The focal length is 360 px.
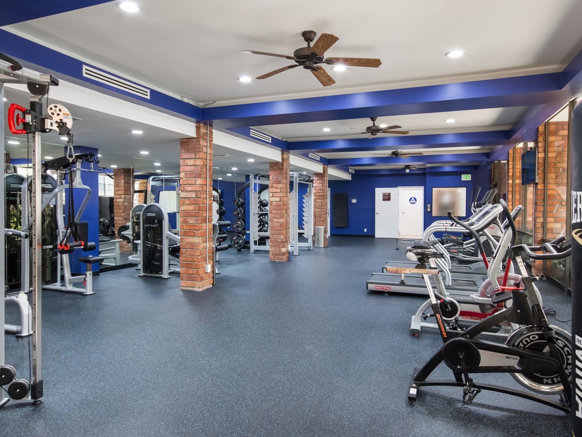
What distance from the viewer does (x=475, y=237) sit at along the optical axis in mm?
3667

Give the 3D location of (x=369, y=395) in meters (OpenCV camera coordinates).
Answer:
(0.50, 1.14, 2.31)

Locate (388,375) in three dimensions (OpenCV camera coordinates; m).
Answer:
(0.70, 1.13, 2.60)

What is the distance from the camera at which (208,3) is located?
245 cm

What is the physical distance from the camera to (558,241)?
2.49m

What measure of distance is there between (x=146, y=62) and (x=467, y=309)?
13.2 feet

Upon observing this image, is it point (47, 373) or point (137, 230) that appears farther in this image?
point (137, 230)

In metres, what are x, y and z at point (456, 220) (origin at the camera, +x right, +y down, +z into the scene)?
(1.80, 0.02, 3.92)

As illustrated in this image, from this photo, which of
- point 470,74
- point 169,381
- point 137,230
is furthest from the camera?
point 137,230

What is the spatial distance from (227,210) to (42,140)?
7077mm

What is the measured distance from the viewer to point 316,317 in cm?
392

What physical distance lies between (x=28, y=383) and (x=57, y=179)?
11.6ft

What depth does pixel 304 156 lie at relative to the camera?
29.4ft

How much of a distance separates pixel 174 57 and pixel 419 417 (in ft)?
11.4

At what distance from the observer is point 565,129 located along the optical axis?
17.8 feet

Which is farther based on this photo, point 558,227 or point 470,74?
point 558,227

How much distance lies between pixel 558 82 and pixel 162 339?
4.53 m

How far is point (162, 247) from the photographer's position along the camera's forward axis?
5975 mm

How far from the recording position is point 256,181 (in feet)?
30.0

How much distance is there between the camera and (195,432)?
192 centimetres

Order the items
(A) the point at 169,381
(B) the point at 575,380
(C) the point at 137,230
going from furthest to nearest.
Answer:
(C) the point at 137,230
(A) the point at 169,381
(B) the point at 575,380

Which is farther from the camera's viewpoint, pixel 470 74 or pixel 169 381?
pixel 470 74

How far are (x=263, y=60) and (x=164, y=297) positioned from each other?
3.19 m
